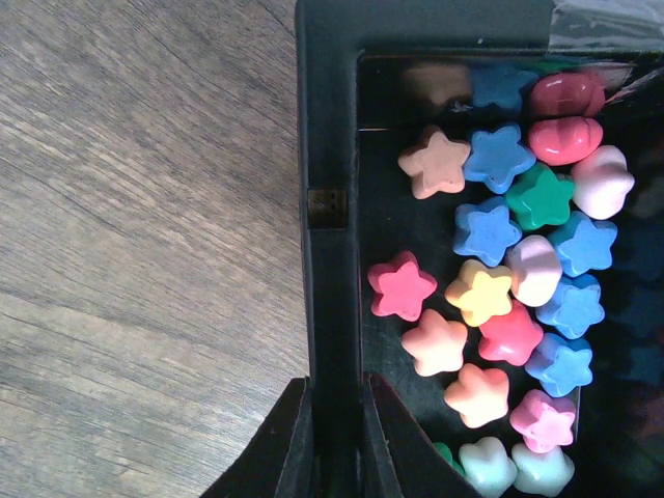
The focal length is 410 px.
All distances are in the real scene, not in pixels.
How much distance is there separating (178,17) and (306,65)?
0.313 feet

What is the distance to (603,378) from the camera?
0.487 ft

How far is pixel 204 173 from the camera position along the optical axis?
0.467 feet

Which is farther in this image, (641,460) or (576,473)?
(576,473)

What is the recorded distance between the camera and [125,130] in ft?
0.453

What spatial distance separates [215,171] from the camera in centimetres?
14.2

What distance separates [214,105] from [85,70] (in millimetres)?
43

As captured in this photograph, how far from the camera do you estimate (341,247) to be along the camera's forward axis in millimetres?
73

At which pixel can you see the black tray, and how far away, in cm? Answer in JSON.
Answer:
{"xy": [330, 135], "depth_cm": 6.9}

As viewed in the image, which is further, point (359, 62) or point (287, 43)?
point (287, 43)

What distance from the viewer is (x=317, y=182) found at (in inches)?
2.76

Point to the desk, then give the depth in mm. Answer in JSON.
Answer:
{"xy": [135, 259], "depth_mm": 145}

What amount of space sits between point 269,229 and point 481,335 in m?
0.087

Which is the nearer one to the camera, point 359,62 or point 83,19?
point 359,62

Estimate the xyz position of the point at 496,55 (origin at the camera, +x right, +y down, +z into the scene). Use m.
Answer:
(0.028, -0.035, 0.071)

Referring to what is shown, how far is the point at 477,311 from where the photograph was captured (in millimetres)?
138

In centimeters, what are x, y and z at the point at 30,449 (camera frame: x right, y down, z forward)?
(-11.5, 7.4, 15.2)

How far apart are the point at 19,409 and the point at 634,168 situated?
0.767 feet

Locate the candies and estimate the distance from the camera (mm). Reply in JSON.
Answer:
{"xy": [480, 291], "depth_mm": 136}

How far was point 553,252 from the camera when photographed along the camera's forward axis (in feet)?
0.442
